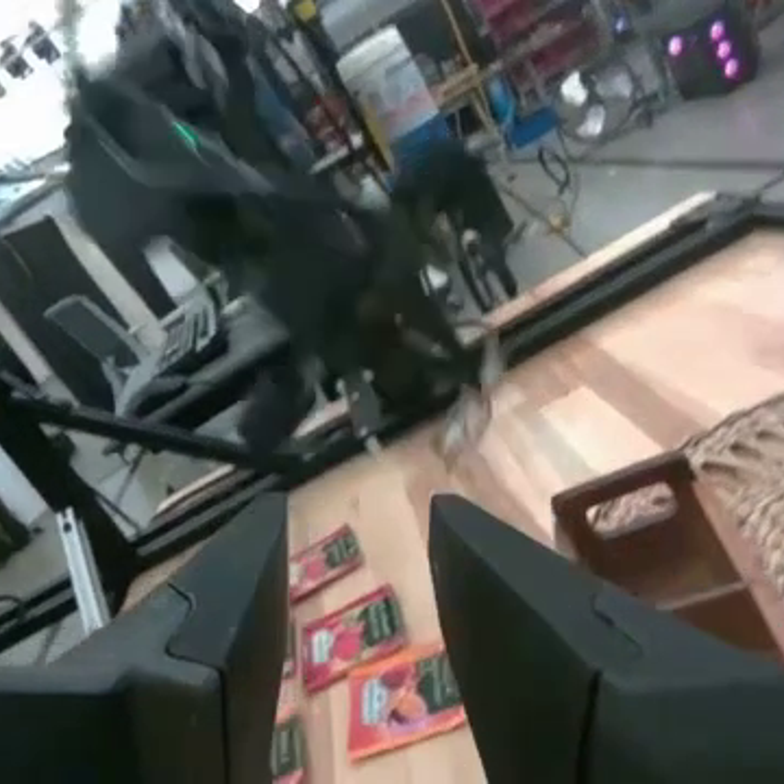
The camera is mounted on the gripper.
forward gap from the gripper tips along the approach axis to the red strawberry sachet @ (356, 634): 11.5 inches.
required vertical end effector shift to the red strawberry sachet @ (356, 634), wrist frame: Down by 10.2 inches.
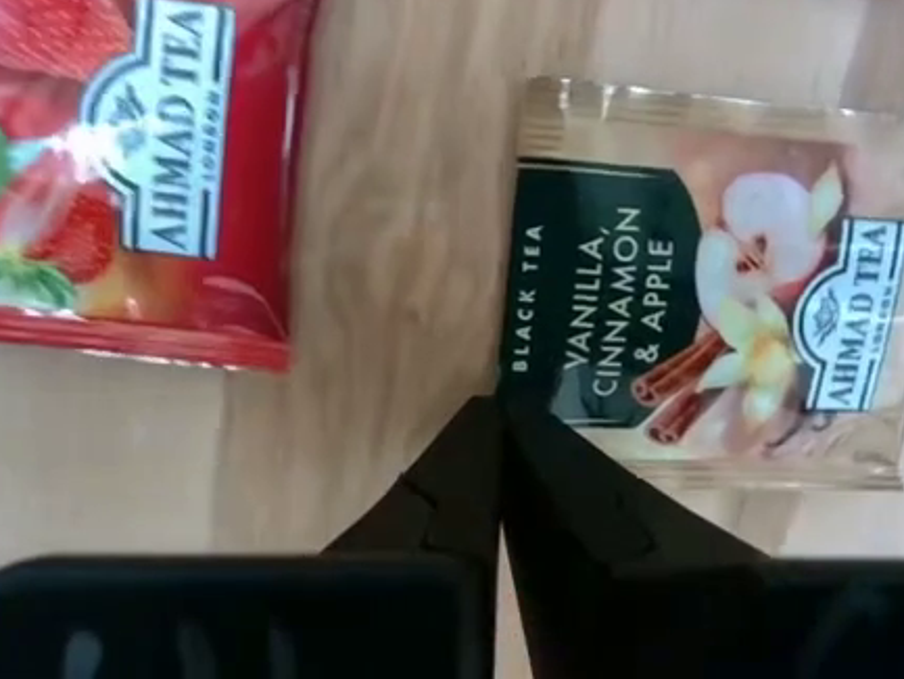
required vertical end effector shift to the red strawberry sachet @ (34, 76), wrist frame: Up by 2.1 inches.
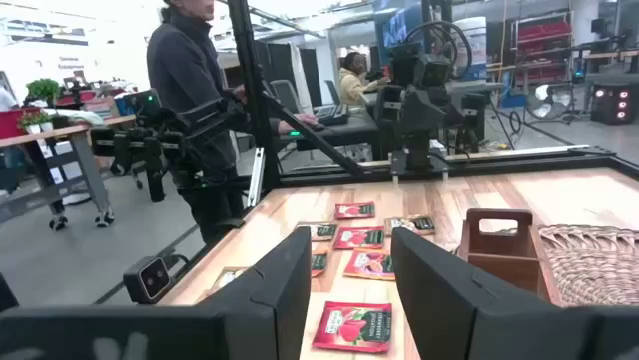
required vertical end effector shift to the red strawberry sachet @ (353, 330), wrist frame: Down by 7.9 inches.
